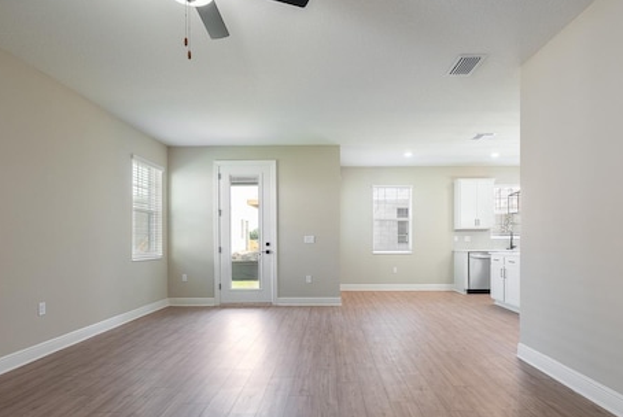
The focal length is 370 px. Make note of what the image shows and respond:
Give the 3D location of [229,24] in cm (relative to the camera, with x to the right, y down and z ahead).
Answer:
(-59, -132, 280)

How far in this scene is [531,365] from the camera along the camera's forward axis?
2981 mm

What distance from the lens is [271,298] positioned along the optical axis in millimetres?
6094

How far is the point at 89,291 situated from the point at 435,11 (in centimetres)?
431

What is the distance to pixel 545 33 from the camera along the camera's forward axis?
2.87 metres

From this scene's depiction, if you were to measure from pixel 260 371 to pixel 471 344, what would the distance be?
2218 millimetres

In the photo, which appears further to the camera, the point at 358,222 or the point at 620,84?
the point at 358,222

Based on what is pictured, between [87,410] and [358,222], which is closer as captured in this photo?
[87,410]

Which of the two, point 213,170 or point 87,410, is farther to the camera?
point 213,170

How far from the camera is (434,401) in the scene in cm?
234

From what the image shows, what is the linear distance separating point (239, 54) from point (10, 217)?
2.36 m

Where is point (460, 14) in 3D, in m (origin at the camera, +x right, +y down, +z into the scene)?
(1.04, -1.33, 2.65)

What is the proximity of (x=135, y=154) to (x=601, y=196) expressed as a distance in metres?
5.28

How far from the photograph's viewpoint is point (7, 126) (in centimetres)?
317

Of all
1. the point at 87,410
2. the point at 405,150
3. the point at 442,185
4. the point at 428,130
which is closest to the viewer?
the point at 87,410

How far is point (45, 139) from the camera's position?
11.8 ft

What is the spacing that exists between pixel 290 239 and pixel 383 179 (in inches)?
121

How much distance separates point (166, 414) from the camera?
2181 mm

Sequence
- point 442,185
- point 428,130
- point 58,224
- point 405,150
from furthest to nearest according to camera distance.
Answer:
point 442,185 > point 405,150 > point 428,130 > point 58,224

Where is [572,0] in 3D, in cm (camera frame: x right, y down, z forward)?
(172, -135, 250)

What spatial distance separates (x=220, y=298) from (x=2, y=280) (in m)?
3.40

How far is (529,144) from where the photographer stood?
322 centimetres

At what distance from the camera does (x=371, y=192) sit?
8166mm
